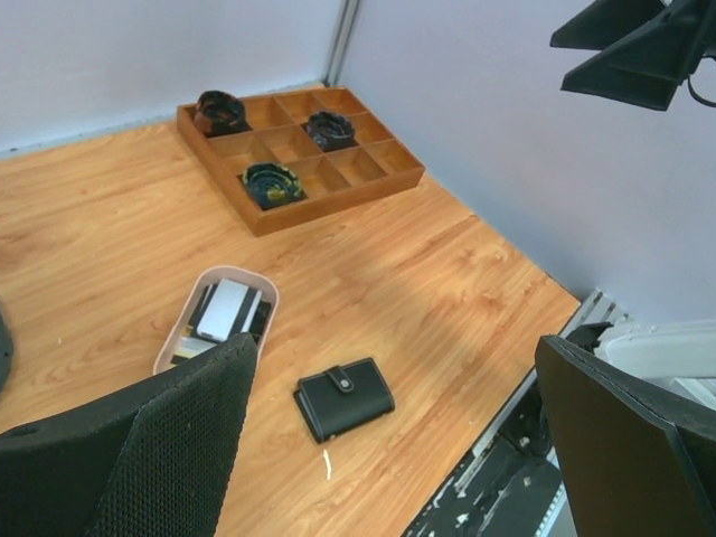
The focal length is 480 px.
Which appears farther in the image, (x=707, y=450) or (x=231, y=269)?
(x=231, y=269)

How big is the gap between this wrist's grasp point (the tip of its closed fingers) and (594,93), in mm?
325

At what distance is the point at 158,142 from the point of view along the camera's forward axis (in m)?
0.798

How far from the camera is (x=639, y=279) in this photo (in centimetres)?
83.5

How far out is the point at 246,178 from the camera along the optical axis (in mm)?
720

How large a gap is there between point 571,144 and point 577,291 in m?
0.291

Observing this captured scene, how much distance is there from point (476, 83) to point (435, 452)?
656 millimetres

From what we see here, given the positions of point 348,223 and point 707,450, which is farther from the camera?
point 348,223

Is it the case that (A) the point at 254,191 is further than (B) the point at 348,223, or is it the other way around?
(B) the point at 348,223

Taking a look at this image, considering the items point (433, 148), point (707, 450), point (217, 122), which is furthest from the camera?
point (433, 148)

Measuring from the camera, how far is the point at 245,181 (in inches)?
28.28

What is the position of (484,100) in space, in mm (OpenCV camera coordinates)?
(238, -315, 888)

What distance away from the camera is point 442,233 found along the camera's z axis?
33.92 inches

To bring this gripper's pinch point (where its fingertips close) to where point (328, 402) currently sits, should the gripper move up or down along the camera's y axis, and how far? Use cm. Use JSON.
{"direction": "down", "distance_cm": 13.8}

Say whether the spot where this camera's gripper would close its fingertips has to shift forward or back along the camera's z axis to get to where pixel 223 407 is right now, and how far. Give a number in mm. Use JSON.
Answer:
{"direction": "back", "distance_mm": 25}

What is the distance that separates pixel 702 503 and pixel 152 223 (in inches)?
28.32

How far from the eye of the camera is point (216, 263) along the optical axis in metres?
0.681

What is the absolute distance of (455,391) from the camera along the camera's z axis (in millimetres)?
658

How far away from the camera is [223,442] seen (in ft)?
0.401

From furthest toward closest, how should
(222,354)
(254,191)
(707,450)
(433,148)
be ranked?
(433,148), (254,191), (222,354), (707,450)

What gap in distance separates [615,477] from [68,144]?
836 millimetres

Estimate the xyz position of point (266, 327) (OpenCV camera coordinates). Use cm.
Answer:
(-11.2, 7.3, 61.1)

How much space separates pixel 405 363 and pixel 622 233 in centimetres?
47.2

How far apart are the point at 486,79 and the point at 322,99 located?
316mm

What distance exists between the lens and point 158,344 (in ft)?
1.920

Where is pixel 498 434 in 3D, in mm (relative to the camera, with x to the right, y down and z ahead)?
(189, 224, 635)

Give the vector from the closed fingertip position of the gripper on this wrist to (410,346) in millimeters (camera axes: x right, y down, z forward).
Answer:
(63, 91, 537)
